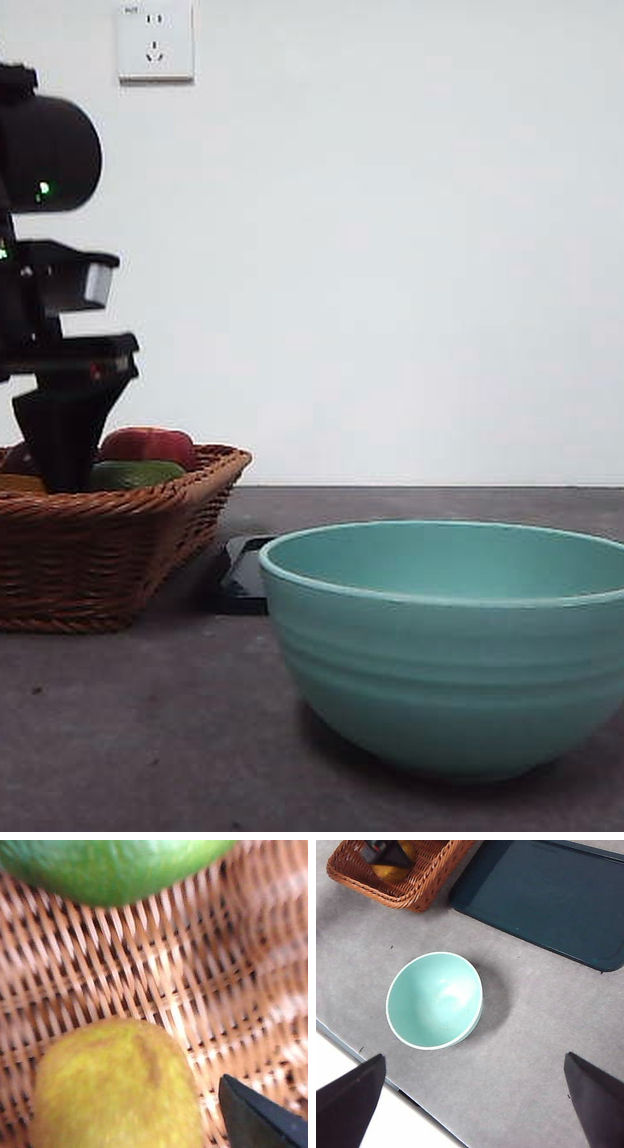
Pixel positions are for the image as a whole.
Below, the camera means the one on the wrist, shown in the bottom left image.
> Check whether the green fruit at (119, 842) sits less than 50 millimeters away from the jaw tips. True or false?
false
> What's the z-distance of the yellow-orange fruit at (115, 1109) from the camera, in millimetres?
about 107 millimeters
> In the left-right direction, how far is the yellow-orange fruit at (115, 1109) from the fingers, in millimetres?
2 millimeters right
